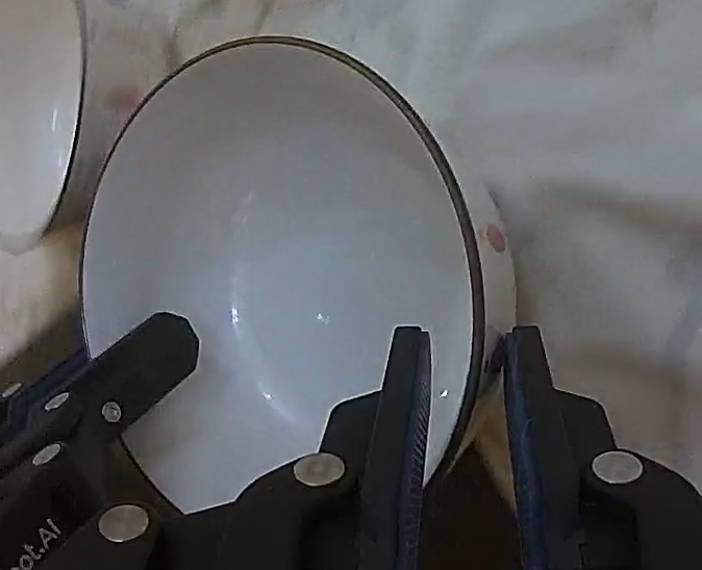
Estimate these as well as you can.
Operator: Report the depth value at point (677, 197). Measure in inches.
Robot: 5
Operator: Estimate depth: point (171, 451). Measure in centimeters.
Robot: 17
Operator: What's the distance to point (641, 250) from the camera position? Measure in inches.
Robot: 5
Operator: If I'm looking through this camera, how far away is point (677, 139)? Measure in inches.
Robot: 5
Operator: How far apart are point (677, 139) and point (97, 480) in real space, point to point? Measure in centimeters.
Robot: 14
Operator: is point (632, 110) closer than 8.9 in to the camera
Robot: Yes
